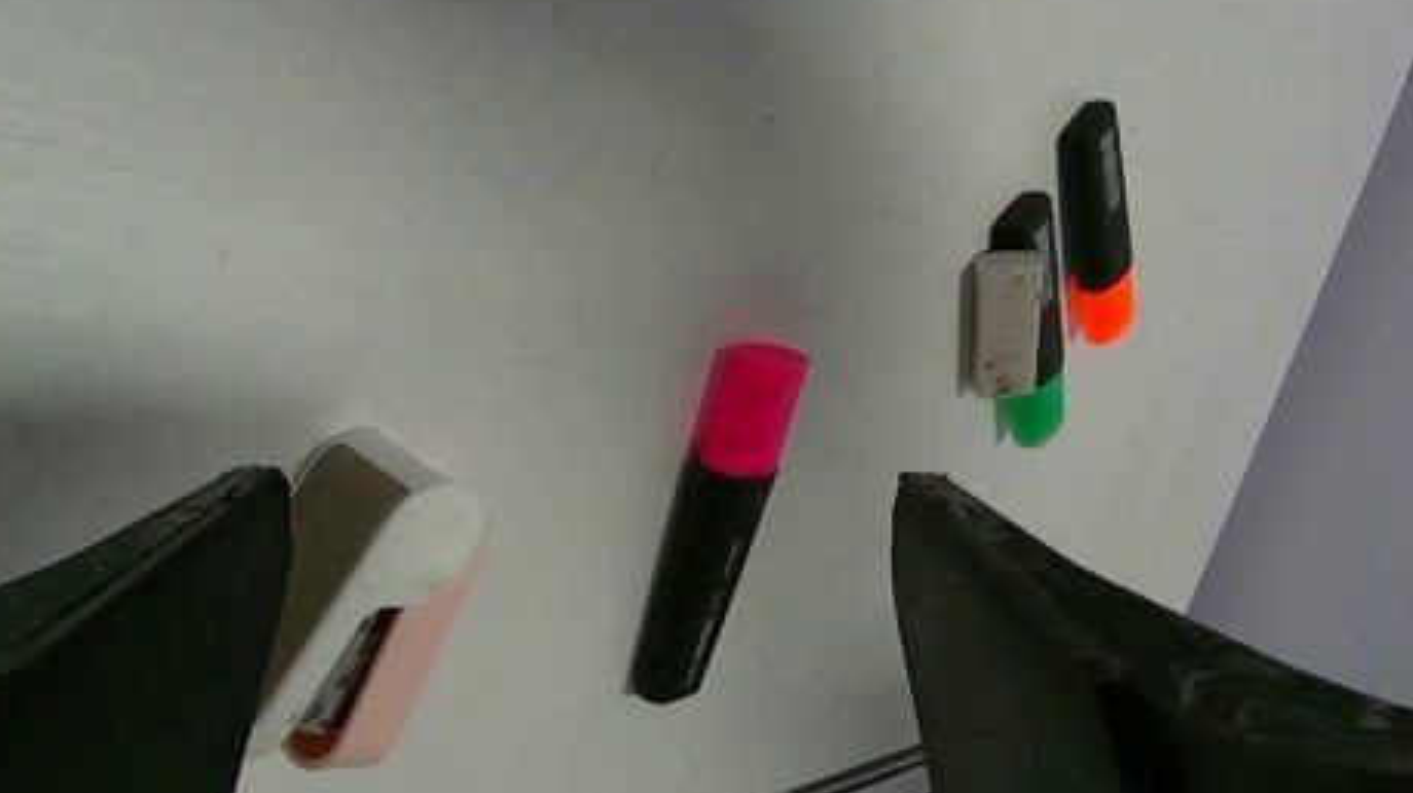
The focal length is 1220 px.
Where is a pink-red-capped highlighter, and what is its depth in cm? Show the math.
Position in the image: (757, 377)
Edge pixels: (660, 701), (768, 343)
Span in pixels = √((768 − 660)² + (701 − 343)²) = 374 px
Actual span ≈ 10.6 cm
Depth = focal length × actual span ÷ span in pixels = 1220 × 10.6 ÷ 374 = 34.6 cm
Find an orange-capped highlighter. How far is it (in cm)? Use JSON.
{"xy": [1087, 149], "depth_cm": 41.7}
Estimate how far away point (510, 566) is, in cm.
28.8
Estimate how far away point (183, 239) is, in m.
0.200
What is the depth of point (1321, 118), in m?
0.637
